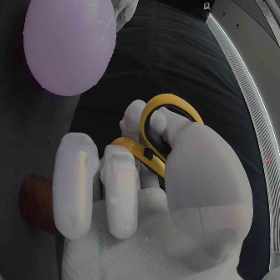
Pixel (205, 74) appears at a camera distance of 1041 mm.
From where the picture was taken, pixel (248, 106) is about 991 mm away.
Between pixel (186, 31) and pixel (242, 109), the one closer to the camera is pixel (242, 109).
